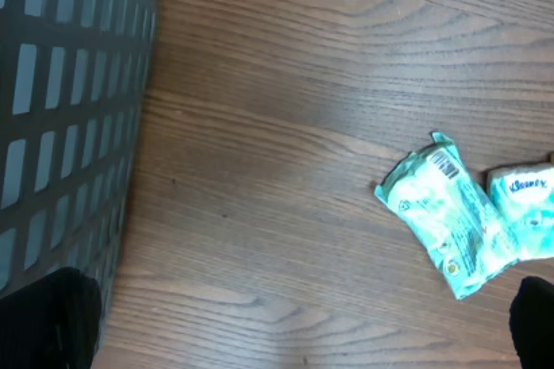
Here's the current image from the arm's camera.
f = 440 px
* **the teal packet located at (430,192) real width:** 6 centimetres
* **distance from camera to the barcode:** 36 centimetres
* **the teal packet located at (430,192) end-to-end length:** 12 centimetres
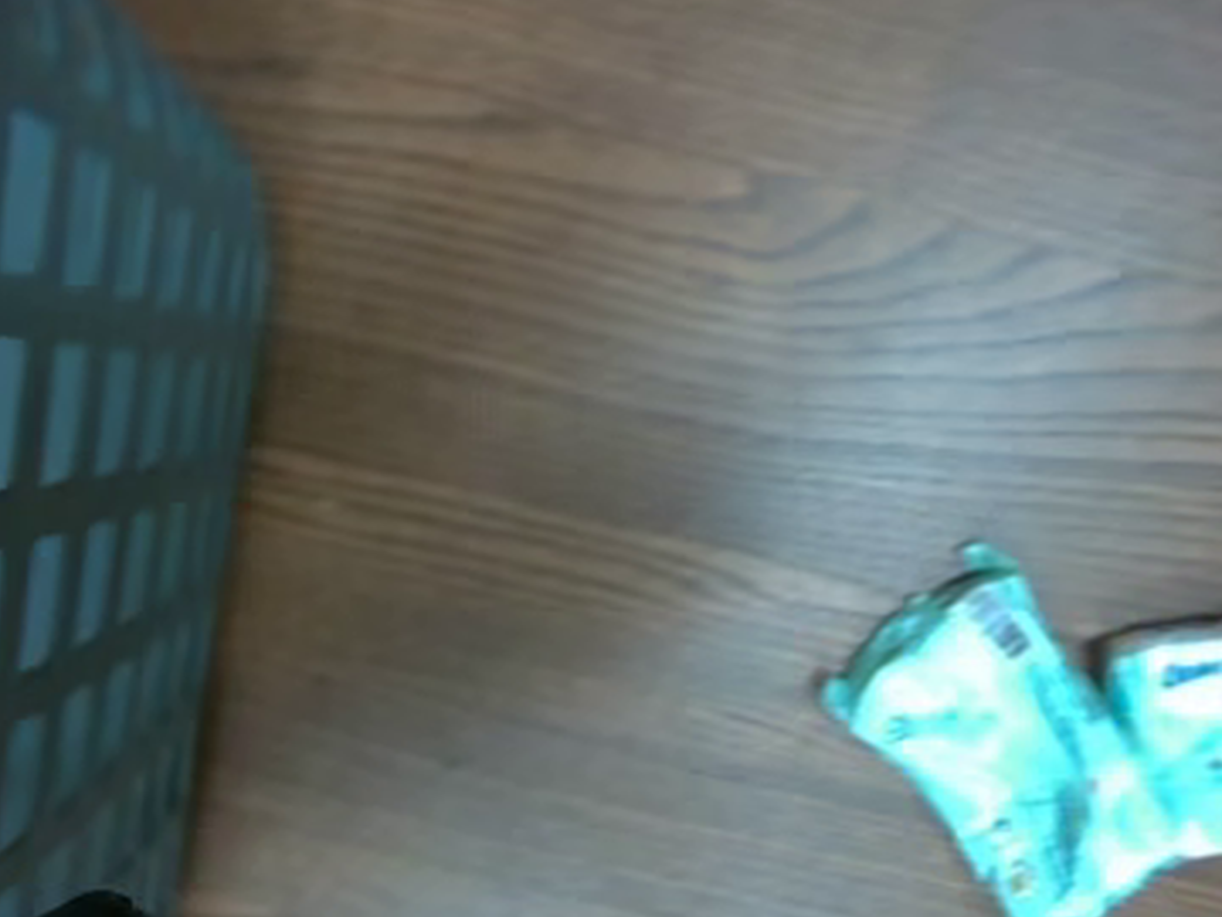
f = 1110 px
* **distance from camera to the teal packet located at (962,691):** 36 centimetres
